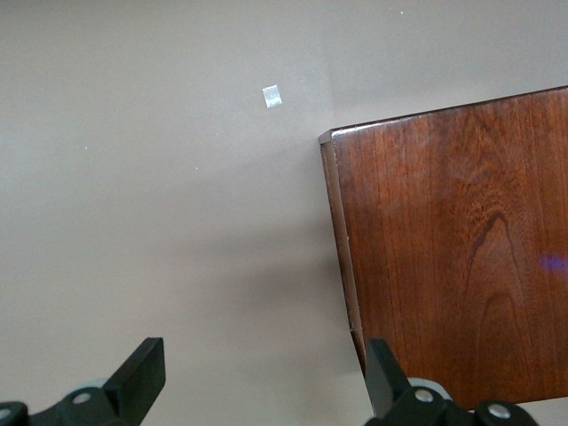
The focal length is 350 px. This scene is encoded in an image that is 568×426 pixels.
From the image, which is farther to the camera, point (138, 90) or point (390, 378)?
point (138, 90)

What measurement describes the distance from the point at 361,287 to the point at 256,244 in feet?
0.810

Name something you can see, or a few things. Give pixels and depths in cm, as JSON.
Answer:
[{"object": "table", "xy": [160, 222], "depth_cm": 57.2}]

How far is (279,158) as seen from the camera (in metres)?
0.550

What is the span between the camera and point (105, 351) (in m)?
0.616

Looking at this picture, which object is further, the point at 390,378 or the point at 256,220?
the point at 256,220

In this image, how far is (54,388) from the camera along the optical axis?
0.628 m

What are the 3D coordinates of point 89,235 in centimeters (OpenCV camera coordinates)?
(-33.5, 3.2, 57.9)

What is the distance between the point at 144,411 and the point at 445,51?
1.917 ft

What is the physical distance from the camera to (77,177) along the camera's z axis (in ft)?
1.839

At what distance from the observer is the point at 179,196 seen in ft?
1.850

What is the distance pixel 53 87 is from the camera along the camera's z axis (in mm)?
535

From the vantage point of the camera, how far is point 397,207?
35.1 cm

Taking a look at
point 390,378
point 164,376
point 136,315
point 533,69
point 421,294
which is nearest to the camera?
point 390,378

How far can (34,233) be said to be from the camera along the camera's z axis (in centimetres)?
57.9

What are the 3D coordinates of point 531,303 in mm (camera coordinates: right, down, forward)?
(265, 94, 369)

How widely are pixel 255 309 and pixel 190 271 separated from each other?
12.9 cm

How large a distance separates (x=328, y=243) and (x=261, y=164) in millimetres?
171
